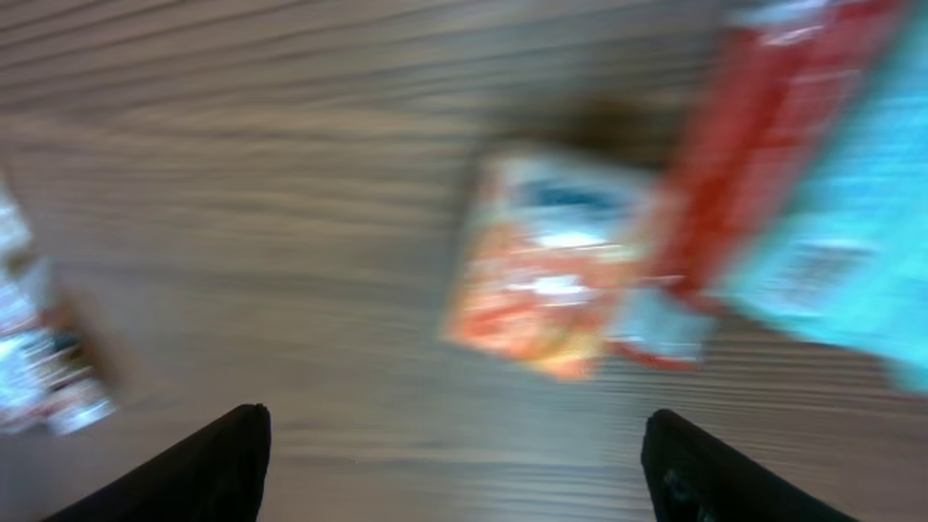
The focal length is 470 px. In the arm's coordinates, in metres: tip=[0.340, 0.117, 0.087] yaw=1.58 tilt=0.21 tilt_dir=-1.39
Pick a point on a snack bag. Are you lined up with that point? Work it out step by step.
Snack bag: at (566, 210)
Going straight down, the gripper lands at: (506, 263)
Error right in the picture ≈ 0.018 m
Error up in the picture ≈ 0.020 m
Picture right, in the arm's axes = (cos(yaw), sin(yaw)) = (cos(1.58), sin(1.58)) = (-0.009, 1.000)
Picture up, in the arm's axes = (-sin(yaw), cos(yaw)) = (-1.000, -0.009)
Move = error right × picture right + error up × picture up = 0.018 × (-0.009, 1.000) + 0.020 × (-1.000, -0.009) = (-0.020, 0.018) m
New position = tip + move = (0.340, 0.117) + (-0.020, 0.018) = (0.320, 0.135) m
Length of the move = √((-0.020)² + 0.018²) = 0.027 m
Lined up (within 0.02 m)? 0.027 ≥ 0.02, so no
